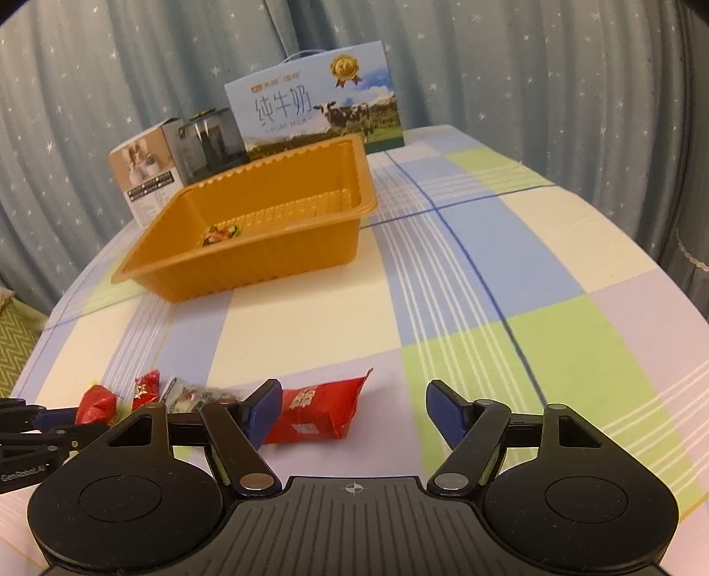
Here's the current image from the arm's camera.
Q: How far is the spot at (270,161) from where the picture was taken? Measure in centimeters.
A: ~39.2 cm
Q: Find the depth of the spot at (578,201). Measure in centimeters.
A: ~29.8 cm
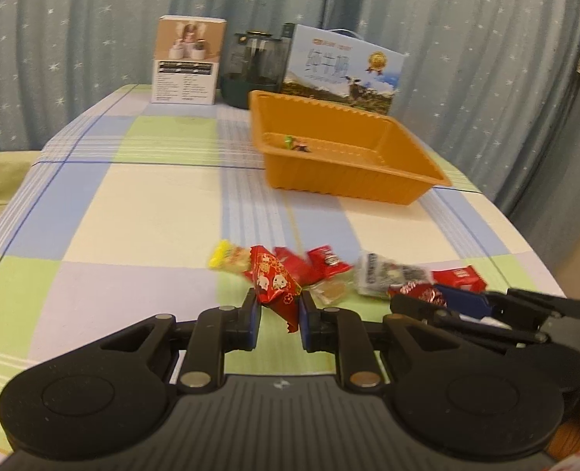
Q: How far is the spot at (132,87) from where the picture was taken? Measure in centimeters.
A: ~57.9 cm
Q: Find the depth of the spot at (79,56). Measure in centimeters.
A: ~54.0 cm
